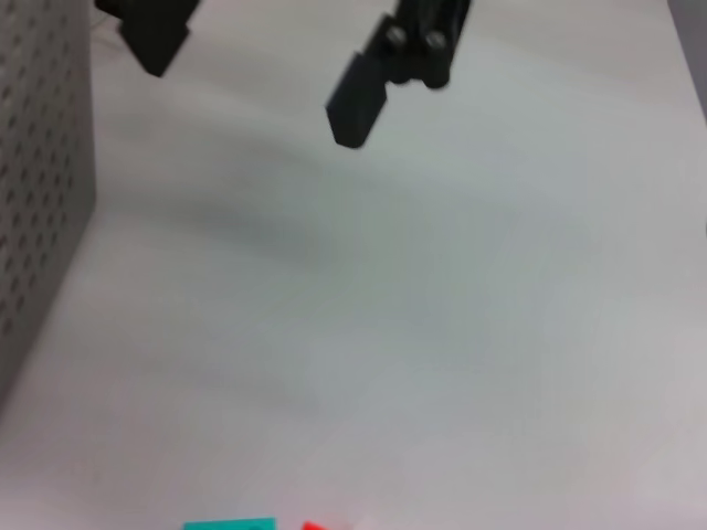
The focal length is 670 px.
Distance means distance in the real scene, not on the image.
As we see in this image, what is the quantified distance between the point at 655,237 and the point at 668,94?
156 millimetres

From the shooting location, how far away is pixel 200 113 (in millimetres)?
362

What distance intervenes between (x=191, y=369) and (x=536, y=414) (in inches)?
5.64

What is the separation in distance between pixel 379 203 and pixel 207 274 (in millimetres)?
99

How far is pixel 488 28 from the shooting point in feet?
1.568

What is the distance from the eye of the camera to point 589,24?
51.0 centimetres

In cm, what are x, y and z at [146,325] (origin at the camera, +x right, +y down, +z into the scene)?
(-8.2, 2.3, 27.7)

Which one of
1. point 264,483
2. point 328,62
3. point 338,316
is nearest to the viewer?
point 264,483

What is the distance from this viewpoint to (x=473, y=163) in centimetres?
38.0

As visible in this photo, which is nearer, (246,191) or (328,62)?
(246,191)

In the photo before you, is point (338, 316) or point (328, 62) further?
point (328, 62)

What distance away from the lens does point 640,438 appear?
0.285m

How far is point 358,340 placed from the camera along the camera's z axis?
0.953 ft

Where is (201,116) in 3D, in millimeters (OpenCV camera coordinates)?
(-77, -82, 361)

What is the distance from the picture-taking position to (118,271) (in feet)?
0.952

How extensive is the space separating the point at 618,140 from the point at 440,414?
0.242 m

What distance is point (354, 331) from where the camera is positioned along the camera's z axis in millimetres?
293
